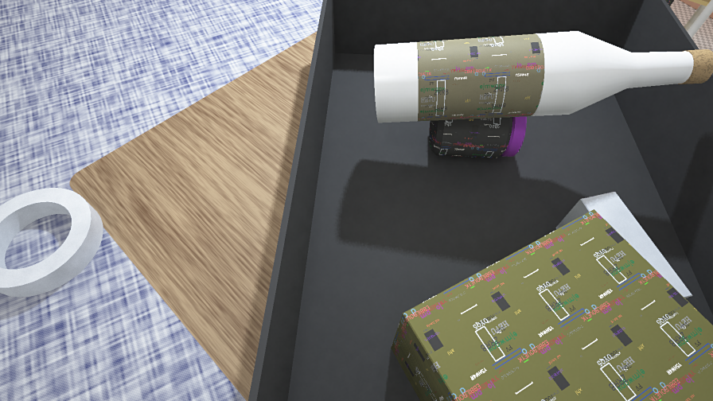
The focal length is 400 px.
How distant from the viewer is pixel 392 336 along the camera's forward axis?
0.362 m

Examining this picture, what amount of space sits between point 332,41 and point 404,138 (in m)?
0.173

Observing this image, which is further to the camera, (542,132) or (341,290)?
(542,132)

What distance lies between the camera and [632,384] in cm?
25.0

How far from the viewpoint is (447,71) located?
35.9 cm

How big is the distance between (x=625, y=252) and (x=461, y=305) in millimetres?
138

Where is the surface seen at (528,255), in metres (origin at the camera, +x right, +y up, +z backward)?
(0.130, -0.042, -0.299)

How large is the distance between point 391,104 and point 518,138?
156 mm

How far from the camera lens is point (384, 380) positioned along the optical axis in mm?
341

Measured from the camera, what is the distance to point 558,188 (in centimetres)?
45.6

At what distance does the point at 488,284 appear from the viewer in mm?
286

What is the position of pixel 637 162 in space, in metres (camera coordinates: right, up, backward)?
(0.340, 0.046, -0.479)

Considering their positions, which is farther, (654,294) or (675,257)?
(675,257)

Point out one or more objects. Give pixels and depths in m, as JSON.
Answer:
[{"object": "bottle", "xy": [518, 75], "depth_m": 0.352}]

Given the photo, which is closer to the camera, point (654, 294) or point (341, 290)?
point (654, 294)

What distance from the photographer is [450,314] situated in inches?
10.75

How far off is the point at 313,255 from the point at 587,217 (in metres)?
0.250

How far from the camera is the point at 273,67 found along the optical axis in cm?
57.5
